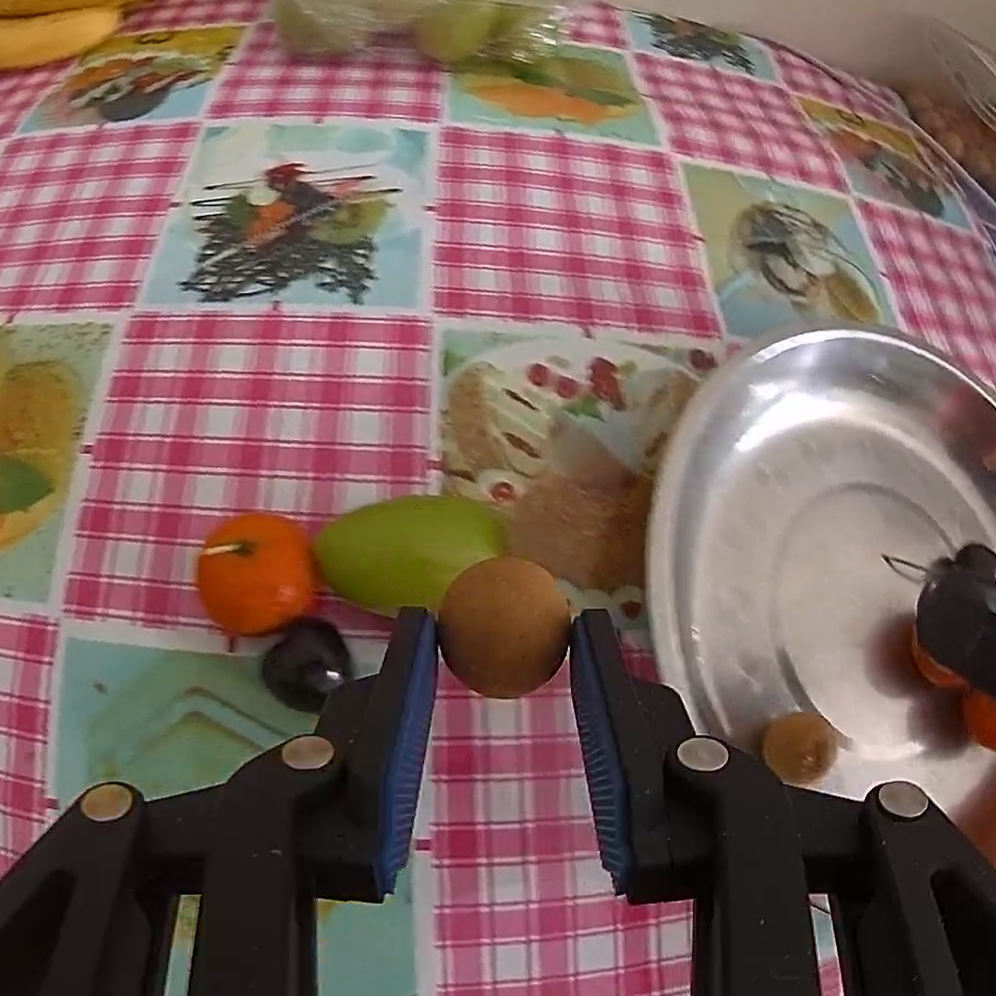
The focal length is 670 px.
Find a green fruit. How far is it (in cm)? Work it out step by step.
Location: (389, 556)
Opposite edges: (318, 563), (505, 545)
Apparent span = √((505 − 318)² + (563 − 545)²) = 188 px
Real span ≈ 5.2 cm
Depth = focal length × real span ÷ apparent span = 670 × 5.2 ÷ 188 = 18.5 cm
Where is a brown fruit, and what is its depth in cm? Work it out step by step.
Location: (505, 609)
Opposite edges: (504, 556), (504, 697)
Apparent span = 697 − 556 = 141 px
Real span ≈ 2.6 cm
Depth = focal length × real span ÷ apparent span = 670 × 2.6 ÷ 141 = 12.4 cm
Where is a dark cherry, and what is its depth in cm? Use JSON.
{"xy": [305, 664], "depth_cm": 17.0}
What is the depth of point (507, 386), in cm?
24.0
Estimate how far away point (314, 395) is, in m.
0.228
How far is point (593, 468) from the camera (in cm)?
23.3
